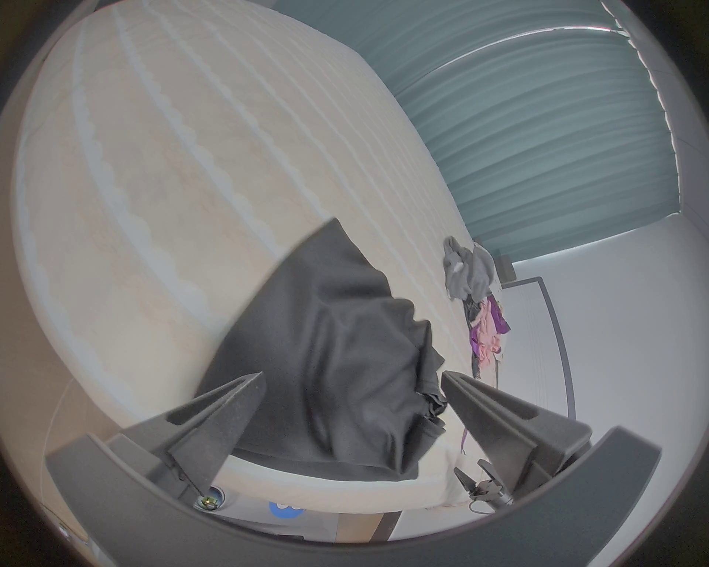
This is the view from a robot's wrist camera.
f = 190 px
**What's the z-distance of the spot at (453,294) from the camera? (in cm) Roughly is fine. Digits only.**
46

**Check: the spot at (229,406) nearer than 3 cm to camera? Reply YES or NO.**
NO

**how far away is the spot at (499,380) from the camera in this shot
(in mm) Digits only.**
863

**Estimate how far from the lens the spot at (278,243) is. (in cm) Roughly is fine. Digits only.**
16

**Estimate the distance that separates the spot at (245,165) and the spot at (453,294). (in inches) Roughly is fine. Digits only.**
19

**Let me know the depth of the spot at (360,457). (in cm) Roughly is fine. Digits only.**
14

